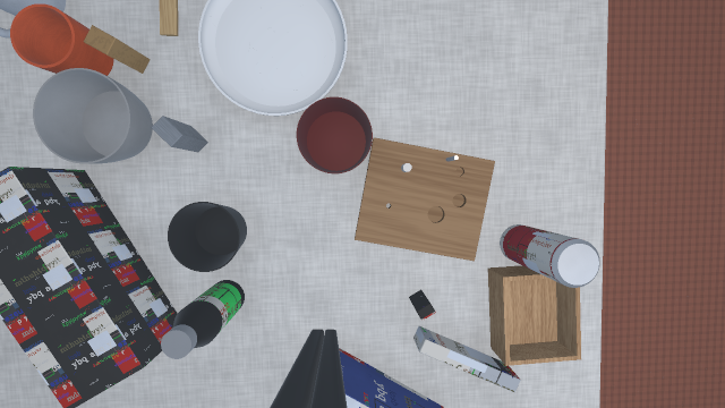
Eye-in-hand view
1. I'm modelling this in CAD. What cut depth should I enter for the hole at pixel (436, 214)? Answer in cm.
0.8 centimeters
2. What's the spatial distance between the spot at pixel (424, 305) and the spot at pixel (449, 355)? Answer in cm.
8.1 centimeters
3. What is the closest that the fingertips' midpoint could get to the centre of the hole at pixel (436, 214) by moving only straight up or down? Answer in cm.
13.0 centimeters
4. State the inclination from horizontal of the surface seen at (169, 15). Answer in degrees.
0 degrees
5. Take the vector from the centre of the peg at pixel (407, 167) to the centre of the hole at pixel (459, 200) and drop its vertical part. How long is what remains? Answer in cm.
8.9 centimeters
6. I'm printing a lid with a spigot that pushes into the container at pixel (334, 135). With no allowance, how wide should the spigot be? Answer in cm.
9.1 centimeters
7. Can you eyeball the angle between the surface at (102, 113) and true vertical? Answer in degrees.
90 degrees
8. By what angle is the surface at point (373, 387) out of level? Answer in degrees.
90 degrees
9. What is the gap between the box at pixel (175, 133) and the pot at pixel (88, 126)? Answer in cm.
3.1 centimeters
